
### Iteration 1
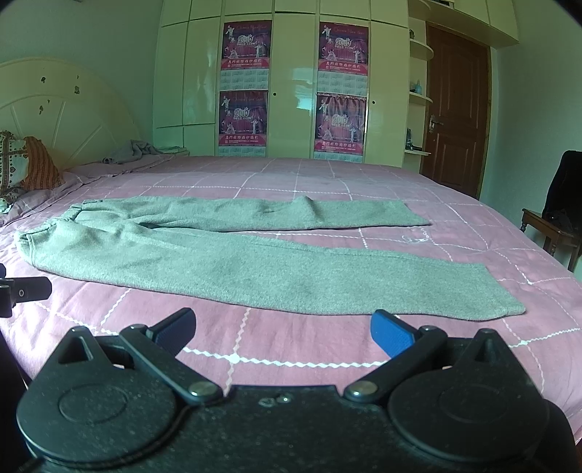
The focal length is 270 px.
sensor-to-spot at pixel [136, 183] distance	81.6 centimeters
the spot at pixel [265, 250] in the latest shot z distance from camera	39.4 centimeters
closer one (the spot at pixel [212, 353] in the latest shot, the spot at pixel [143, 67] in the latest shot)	the spot at pixel [212, 353] in the latest shot

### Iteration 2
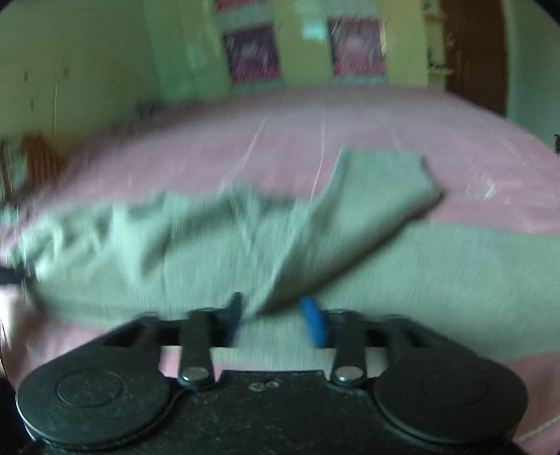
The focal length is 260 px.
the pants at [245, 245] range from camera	28.8 centimeters

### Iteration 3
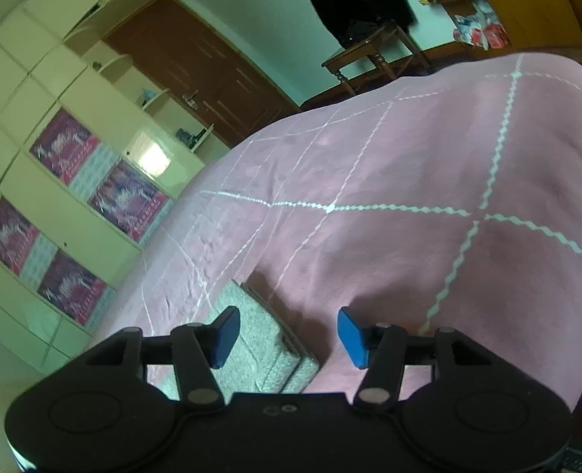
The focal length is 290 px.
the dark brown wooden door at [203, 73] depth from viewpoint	229.8 centimeters
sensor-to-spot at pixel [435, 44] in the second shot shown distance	149.3 centimeters
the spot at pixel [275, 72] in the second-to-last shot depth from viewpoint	163.8 centimeters
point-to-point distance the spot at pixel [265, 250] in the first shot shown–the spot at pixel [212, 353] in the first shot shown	20.6 centimeters
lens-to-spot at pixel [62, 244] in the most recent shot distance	152.1 centimeters
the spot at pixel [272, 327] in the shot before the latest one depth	18.2 centimeters
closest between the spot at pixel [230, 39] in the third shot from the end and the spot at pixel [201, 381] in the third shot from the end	the spot at pixel [201, 381] in the third shot from the end
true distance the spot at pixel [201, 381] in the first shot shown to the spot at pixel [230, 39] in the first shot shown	233.8 centimeters
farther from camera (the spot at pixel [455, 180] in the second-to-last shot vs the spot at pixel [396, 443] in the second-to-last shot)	the spot at pixel [455, 180] in the second-to-last shot
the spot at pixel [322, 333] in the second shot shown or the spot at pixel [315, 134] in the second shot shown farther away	the spot at pixel [315, 134] in the second shot shown
